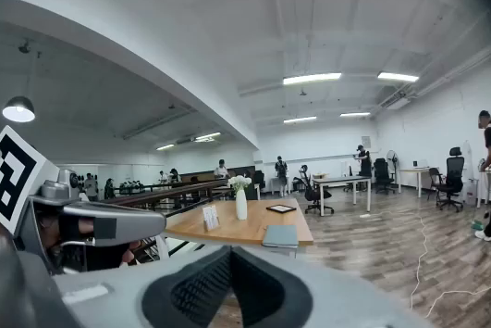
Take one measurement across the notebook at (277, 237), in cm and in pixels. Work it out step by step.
Physical size ≈ 15.4 cm
Edges: (263, 237), (297, 237)
Apparent size = 297 − 263 = 34 px
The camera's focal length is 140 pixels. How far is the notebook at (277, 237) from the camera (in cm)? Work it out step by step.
Distance from the camera = focal length × physical size ÷ apparent size = 140 × 15.4 ÷ 34 = 63.4 cm
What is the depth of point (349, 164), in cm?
455.4
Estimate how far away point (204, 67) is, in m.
1.972
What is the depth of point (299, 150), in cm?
574.2
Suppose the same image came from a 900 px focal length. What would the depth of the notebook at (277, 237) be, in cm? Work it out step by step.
Distance from the camera = focal length × physical size ÷ apparent size = 900 × 15.4 ÷ 34 = 407.6 cm
